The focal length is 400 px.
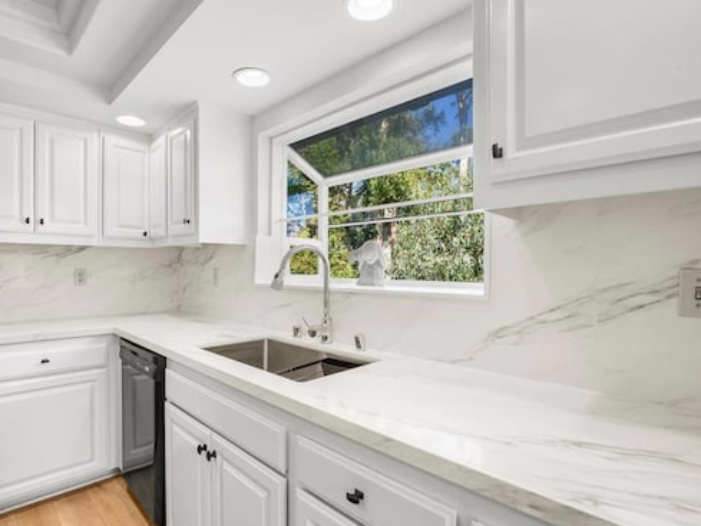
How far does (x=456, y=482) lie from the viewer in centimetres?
72

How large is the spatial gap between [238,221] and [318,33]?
1133mm

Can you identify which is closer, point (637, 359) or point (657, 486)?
point (657, 486)

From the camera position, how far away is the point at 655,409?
1.03 m

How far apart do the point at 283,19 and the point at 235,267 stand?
1440 mm

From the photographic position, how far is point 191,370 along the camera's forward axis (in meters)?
1.53

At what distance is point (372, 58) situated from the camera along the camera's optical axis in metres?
1.73

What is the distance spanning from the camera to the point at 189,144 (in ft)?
7.41

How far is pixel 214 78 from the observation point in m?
1.91

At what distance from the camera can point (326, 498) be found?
0.98m

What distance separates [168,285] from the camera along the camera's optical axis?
3.06 meters

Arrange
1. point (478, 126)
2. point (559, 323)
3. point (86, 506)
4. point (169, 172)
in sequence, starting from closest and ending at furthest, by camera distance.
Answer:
point (478, 126)
point (559, 323)
point (86, 506)
point (169, 172)

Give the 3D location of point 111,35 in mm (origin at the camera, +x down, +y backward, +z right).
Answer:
(-982, -1726, -1039)

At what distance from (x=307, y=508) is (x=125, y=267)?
2.45 m

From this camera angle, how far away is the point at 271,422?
114cm

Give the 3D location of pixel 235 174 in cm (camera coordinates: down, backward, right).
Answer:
(-51, -233, -67)

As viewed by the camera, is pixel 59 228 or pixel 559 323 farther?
pixel 59 228

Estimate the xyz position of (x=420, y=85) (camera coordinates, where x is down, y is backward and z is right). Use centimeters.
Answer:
(-71, -167, 28)

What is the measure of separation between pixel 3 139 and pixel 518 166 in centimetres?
257

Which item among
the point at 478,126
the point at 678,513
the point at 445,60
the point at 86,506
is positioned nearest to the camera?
the point at 678,513

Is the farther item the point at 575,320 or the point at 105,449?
the point at 105,449

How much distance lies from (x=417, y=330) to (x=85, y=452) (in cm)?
195

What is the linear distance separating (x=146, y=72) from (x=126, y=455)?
76.3 inches
